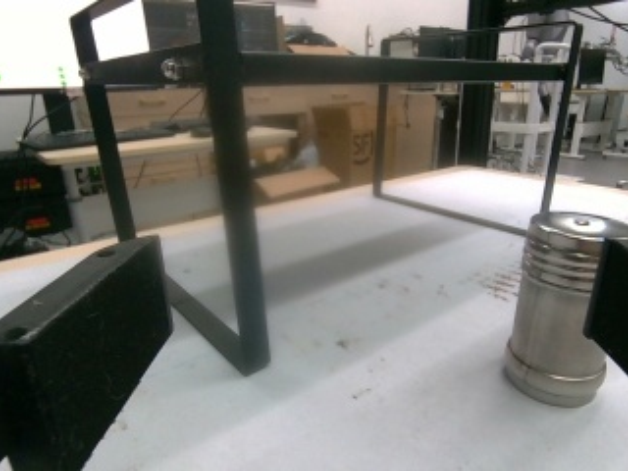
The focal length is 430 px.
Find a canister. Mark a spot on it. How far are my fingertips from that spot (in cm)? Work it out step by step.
Where the fingertips would meet: pixel (370, 264), depth: about 11.4 cm
Canister: pixel (554, 358), depth: about 18.1 cm
Forward = object depth - fingertip depth = 18.1 - 11.4 = 6.7 cm
Right of the fingertips: about 8.5 cm
Down from the fingertips: about 4.5 cm
Total distance = sqrt(forward^2 + right^2 + down^2) = sqrt(6.7^2 + 8.5^2 + 4.5^2) = 11.7 cm
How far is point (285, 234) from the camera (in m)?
0.406
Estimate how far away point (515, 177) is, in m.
0.633
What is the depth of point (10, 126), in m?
2.370
